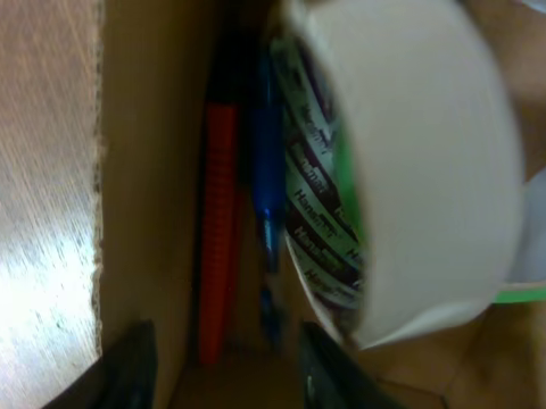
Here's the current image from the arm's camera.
Operator: Relative to the gripper, is the blue pen seen at (267, 119) on the left?
Robot: no
Operator: If the gripper moves 1 inch in the direction it points, is it still short of the blue pen seen at (267, 119), or not?
Robot: yes
